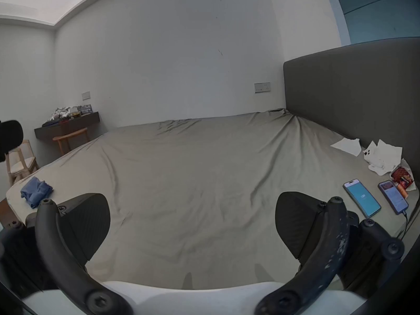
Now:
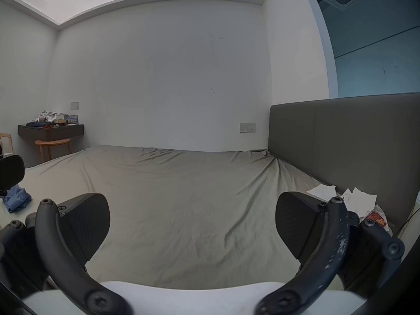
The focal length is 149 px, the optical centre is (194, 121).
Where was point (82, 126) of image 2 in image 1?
[97, 113]
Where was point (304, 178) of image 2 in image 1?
[326, 132]
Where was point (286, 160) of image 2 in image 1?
[305, 117]
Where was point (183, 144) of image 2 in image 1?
[199, 112]
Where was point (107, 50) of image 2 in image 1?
[107, 35]
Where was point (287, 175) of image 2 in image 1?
[308, 131]
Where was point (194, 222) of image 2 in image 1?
[217, 184]
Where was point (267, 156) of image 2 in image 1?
[286, 115]
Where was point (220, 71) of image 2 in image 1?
[226, 33]
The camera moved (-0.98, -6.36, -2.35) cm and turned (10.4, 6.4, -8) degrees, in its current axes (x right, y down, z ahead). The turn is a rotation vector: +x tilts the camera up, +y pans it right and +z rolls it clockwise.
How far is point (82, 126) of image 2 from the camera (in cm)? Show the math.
Same point in image 1: (97, 113)
Lens distortion: too large to triangulate
Depth ≈ 158.6 cm
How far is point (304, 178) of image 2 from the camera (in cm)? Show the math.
Same point in image 1: (326, 132)
Lens distortion: too large to triangulate
Depth ≈ 74.7 cm
